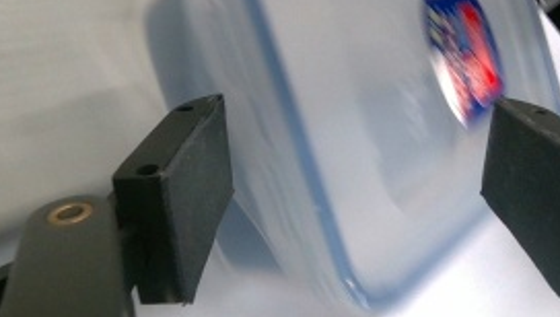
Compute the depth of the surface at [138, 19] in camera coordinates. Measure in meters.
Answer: 0.197 m
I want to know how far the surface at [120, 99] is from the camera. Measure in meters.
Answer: 0.175 m
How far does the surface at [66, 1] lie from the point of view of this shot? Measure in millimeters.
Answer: 184 mm
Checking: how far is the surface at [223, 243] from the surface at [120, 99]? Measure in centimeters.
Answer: 6.7 cm
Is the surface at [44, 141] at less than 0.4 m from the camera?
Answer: yes
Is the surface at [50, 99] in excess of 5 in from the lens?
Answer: yes
